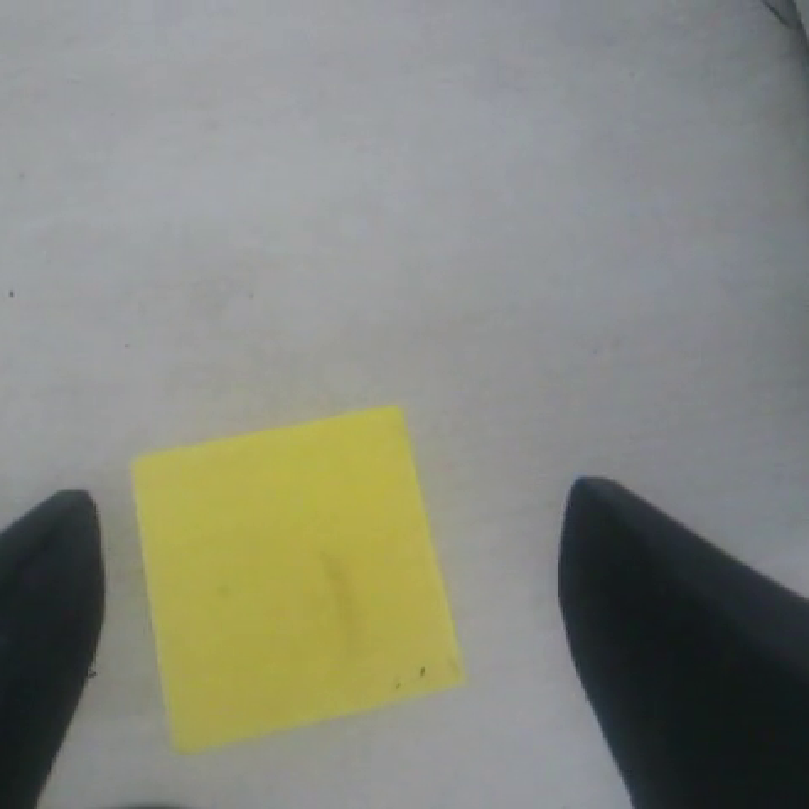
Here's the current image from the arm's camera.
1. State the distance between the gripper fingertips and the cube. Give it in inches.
2 in
